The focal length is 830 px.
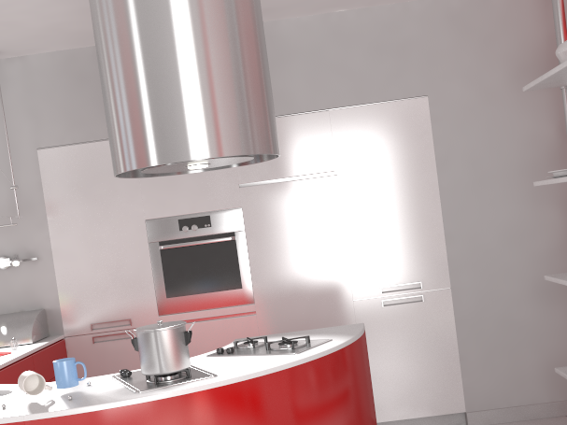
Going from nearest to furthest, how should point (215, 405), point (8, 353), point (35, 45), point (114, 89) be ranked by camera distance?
point (215, 405)
point (114, 89)
point (8, 353)
point (35, 45)

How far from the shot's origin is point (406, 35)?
5041 millimetres

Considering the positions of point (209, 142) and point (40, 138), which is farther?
point (40, 138)

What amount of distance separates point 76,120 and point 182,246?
3.30ft

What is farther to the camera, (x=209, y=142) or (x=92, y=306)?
(x=92, y=306)

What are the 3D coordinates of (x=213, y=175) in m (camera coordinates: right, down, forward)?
(-0.43, -0.23, 5.08)

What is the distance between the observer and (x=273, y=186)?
16.6 feet

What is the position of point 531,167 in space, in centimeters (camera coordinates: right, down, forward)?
(149, -27, 501)

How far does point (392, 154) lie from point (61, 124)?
2.03 metres

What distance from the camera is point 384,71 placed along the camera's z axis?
5042 mm

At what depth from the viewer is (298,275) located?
505 cm

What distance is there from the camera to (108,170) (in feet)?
16.7

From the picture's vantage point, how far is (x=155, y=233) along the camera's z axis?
5083 millimetres

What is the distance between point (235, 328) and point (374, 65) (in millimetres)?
1798

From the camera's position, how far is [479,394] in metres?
5.01

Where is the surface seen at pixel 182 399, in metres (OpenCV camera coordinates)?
(-0.34, 0.63, 2.78)

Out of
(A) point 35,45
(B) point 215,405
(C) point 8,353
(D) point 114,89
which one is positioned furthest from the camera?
(A) point 35,45

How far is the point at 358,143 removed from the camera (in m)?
5.04

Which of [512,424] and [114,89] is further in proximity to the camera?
[512,424]

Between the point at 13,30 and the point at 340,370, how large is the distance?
8.63 ft

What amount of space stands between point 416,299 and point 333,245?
0.60m

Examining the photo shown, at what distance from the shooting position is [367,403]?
139 inches

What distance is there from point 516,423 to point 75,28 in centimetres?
345
